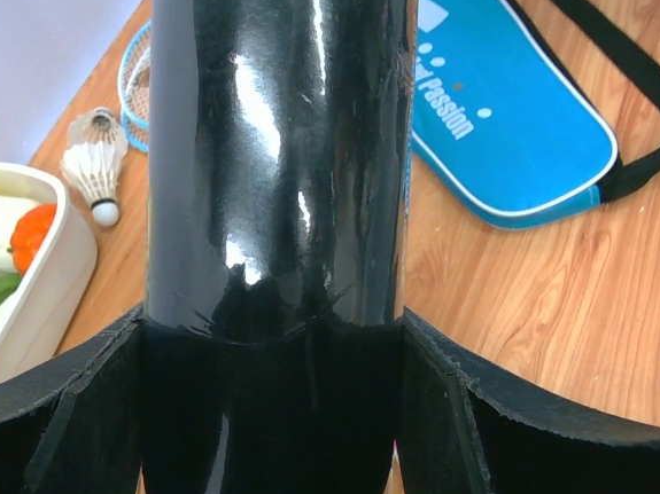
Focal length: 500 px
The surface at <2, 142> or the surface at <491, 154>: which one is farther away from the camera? The surface at <2, 142>.
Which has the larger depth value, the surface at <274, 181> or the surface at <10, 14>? The surface at <10, 14>.
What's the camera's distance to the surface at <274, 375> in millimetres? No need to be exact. 100 mm.
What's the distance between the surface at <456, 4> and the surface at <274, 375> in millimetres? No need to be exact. 462 mm.
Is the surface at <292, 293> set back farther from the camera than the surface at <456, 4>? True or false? False.
